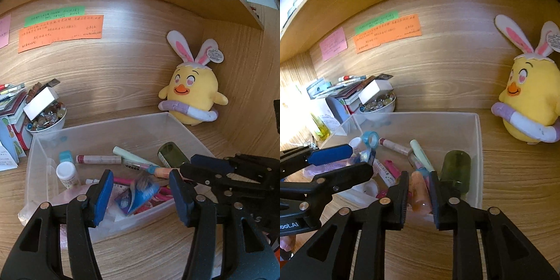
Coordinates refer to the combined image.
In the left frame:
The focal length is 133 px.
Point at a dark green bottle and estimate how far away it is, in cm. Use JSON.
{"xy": [171, 155], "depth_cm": 22.1}
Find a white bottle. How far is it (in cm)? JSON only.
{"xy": [67, 172], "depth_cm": 15.2}
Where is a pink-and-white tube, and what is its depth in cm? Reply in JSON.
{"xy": [98, 159], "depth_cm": 22.1}
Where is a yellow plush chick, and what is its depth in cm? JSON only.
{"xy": [193, 92], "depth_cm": 29.2}
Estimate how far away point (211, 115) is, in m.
0.29
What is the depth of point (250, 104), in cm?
25.4
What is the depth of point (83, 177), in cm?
20.7
